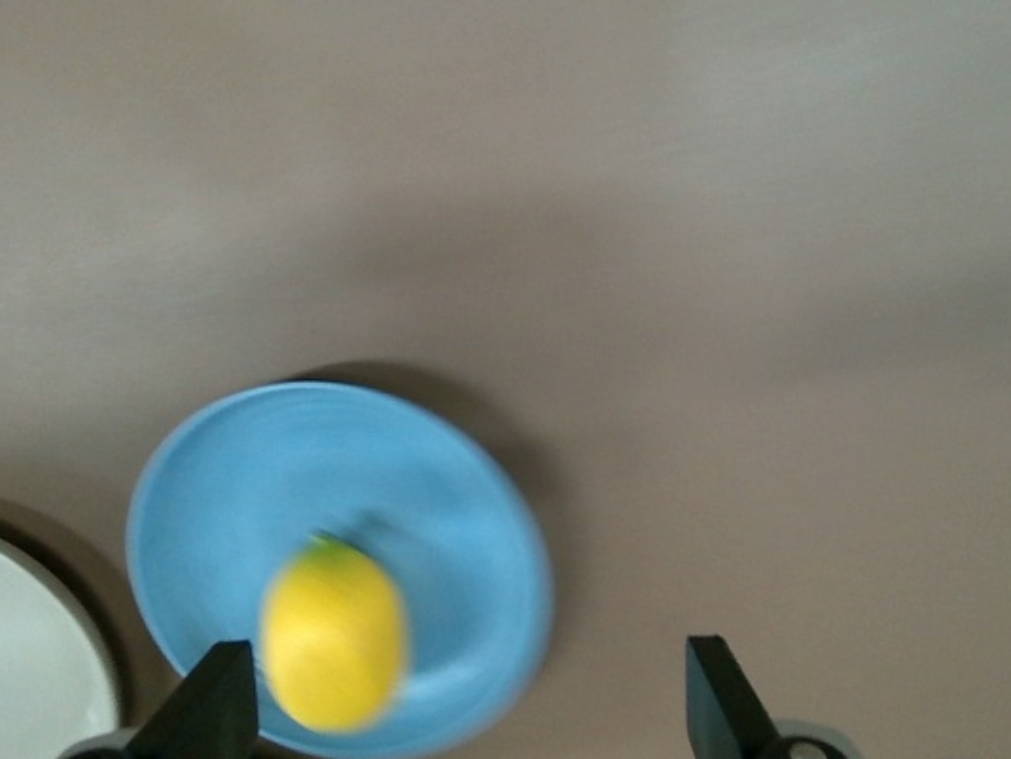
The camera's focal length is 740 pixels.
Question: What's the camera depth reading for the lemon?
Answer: 0.302 meters

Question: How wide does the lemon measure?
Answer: 0.071 meters

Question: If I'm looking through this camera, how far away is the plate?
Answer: 0.334 meters

